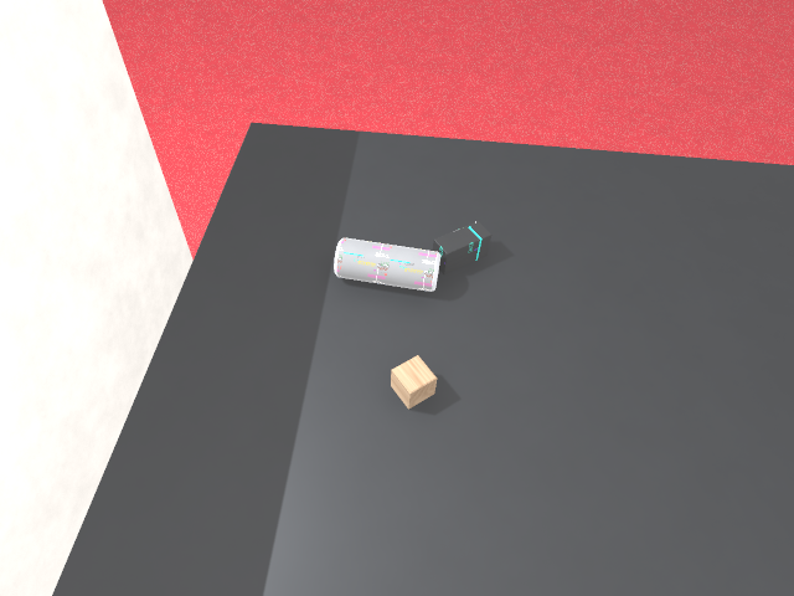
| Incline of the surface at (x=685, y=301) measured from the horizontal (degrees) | 0 |
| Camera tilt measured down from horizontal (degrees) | 51 |
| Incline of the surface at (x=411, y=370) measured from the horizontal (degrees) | 0 |
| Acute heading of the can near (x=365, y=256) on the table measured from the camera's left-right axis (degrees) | 10 |
